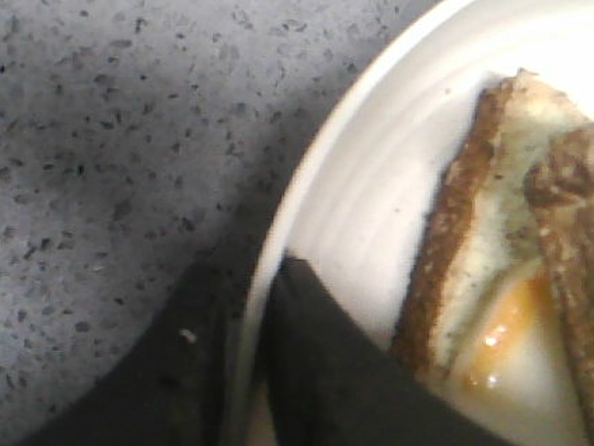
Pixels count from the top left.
farthest of the spot at pixel (565, 84) and the spot at pixel (202, 411): The spot at pixel (565, 84).
the spot at pixel (91, 94) z distance from camera: 12.7 cm.
camera depth of the spot at pixel (558, 400): 12.5 cm.
the spot at pixel (173, 415) depth value: 7.4 cm.
the spot at pixel (11, 295) depth from viewpoint: 12.2 cm.
